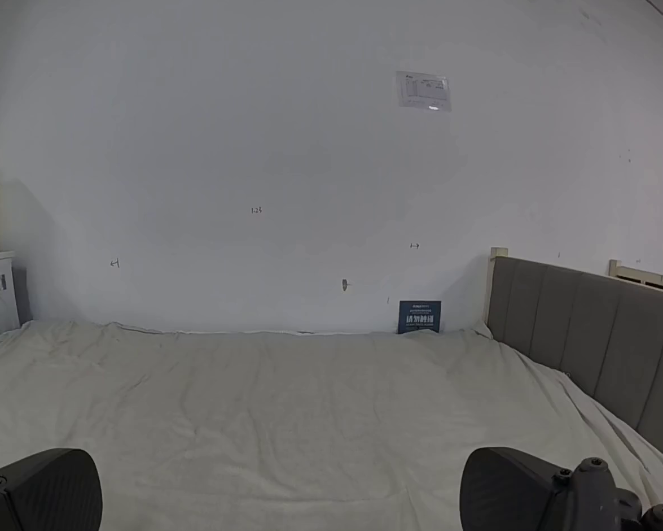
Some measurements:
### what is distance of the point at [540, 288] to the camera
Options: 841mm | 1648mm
841mm

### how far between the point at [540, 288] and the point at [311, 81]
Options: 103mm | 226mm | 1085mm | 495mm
1085mm

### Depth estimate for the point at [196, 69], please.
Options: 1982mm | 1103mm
1103mm

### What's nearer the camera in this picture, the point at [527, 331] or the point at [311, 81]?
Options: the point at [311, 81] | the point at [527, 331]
the point at [527, 331]

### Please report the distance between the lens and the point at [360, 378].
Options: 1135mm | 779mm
779mm

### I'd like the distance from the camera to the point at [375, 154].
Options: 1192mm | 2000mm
1192mm

